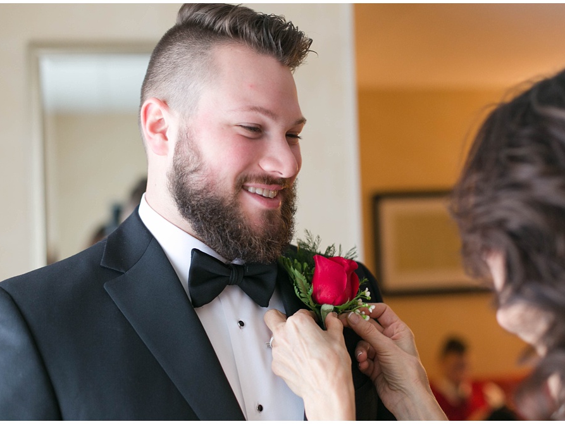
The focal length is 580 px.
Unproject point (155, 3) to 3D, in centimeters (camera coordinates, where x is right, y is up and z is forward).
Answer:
(-57, 93, 258)

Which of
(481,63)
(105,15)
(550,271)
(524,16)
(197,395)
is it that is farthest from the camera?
(481,63)

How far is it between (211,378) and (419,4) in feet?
9.38

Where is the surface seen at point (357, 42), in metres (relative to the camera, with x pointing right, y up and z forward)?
(0.53, 1.20, 4.09)

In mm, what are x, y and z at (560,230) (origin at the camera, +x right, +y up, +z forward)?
(416, -28, 854)

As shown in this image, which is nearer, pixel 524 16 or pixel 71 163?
pixel 71 163

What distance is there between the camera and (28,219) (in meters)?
2.53

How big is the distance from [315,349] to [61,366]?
0.45 meters

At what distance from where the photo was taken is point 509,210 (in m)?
0.88

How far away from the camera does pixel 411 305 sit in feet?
17.5

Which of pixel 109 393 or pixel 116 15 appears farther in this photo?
pixel 116 15

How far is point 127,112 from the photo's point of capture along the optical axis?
2685mm

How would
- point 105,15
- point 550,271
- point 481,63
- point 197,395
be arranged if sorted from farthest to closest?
point 481,63, point 105,15, point 197,395, point 550,271

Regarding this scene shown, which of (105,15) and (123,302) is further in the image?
(105,15)

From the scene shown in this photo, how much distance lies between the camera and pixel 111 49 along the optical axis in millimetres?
2579

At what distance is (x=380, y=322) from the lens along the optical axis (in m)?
1.28

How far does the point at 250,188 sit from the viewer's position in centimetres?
123

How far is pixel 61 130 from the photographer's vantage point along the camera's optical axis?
8.56 ft

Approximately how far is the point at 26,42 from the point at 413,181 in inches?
146

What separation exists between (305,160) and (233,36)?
4.50ft

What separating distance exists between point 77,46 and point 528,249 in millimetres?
2253

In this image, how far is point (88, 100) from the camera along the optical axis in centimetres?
262

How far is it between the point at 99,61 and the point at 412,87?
11.4ft
